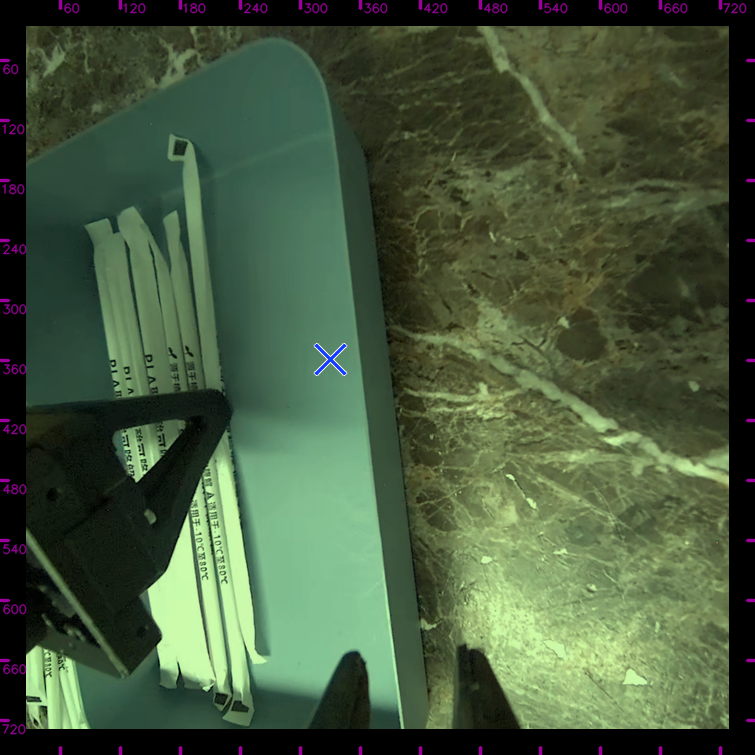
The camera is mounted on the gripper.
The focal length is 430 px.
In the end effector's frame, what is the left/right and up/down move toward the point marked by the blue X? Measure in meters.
left 0.035 / up 0.025
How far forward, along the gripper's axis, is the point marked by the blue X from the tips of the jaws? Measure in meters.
0.118
